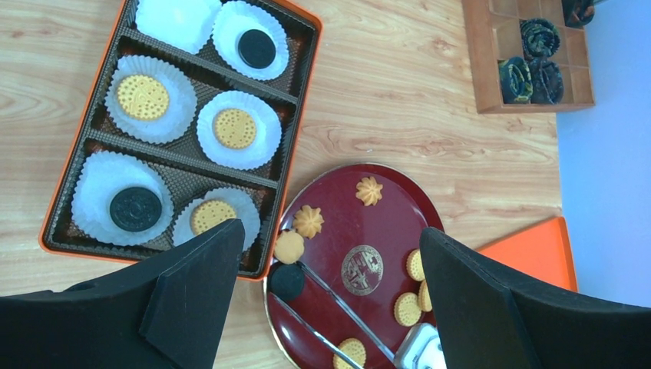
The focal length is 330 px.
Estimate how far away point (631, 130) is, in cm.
68.9
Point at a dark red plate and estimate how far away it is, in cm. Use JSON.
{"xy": [362, 270], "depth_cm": 47.0}
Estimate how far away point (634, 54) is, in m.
0.68
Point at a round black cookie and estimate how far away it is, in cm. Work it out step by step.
Location: (137, 207)
Edge pixels: (135, 187), (135, 231)
Span in pixels = 231 − 187 = 44 px
True span ≈ 4.5 cm
Distance = focal length × true span ÷ span in pixels = 330 × 4.5 ÷ 44 = 33.8 cm
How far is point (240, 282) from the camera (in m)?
0.39
